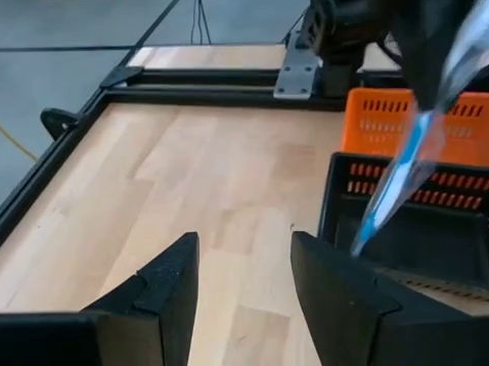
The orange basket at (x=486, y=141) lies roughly 361 mm from the fingertips.
